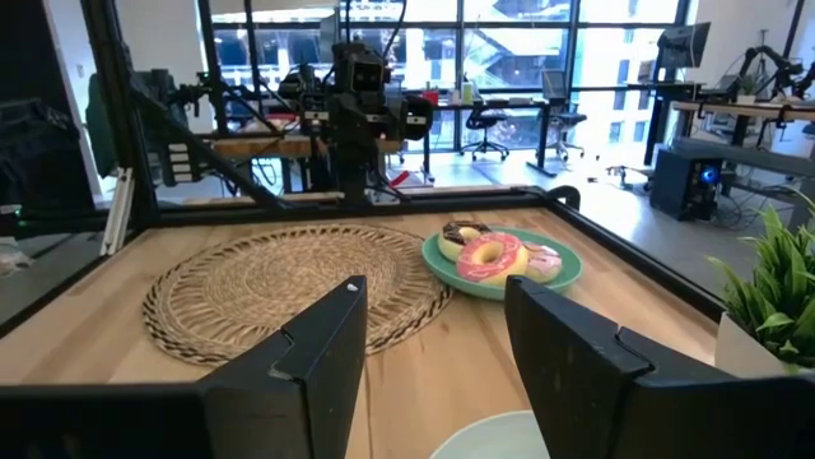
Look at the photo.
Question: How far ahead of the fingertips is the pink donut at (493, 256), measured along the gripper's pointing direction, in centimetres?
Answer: I'd say 35.7 cm.

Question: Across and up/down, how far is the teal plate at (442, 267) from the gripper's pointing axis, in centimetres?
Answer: You'd move 3.5 cm to the right and 17.4 cm down.

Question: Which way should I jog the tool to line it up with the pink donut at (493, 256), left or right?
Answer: The pink donut at (493, 256)? right.

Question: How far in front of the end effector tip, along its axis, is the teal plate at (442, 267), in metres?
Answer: Roughly 0.379 m ahead of the tips.

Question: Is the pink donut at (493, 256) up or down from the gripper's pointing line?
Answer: In the gripper frame, pointing straight at the pink donut at (493, 256) requires the gripper to move down.

